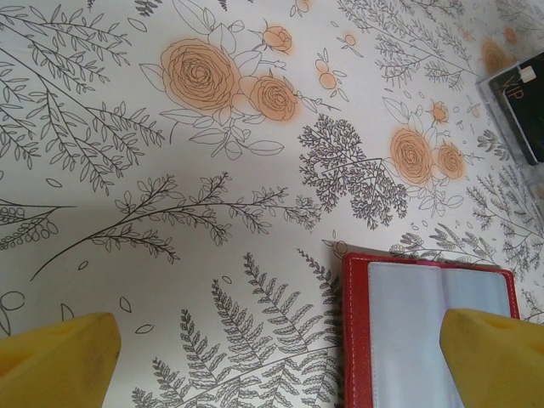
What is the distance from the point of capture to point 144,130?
0.484 feet

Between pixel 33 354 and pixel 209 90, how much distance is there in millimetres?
134

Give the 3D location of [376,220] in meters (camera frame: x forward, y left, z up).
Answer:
(0.199, -0.061, -0.010)

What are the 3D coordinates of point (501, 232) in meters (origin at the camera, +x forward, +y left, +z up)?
(0.256, -0.176, -0.022)

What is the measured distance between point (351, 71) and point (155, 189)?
14.9 cm

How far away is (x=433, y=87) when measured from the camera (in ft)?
0.83

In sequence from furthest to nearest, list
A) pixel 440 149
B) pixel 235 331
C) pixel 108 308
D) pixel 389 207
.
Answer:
pixel 440 149, pixel 389 207, pixel 235 331, pixel 108 308

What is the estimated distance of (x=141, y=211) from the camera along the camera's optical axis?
5.51 inches

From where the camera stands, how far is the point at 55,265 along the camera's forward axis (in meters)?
0.12

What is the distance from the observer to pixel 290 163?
7.06 inches

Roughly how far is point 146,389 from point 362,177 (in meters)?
0.15

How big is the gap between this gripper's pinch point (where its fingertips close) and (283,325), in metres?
0.07

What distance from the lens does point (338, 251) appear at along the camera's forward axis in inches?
7.17

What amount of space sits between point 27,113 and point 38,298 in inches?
2.80

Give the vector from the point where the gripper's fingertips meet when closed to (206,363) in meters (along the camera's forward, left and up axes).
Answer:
(0.046, 0.031, -0.033)

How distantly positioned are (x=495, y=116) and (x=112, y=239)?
12.35 inches

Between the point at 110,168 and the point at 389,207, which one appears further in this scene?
the point at 389,207

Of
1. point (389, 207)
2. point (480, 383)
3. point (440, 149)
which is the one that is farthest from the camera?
point (440, 149)

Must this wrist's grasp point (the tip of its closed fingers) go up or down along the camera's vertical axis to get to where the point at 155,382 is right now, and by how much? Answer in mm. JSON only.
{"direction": "down", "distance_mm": 36}

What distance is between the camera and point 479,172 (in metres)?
0.26

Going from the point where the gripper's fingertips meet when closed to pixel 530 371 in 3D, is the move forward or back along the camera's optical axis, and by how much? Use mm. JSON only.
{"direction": "back", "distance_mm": 24}

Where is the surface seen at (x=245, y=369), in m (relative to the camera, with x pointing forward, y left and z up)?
(0.146, 0.013, -0.073)

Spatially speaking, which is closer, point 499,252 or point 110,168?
point 110,168

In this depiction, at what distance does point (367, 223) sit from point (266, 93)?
0.311 feet

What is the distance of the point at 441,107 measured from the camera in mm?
254

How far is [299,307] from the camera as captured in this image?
0.539ft

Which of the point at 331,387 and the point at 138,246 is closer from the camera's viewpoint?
the point at 138,246
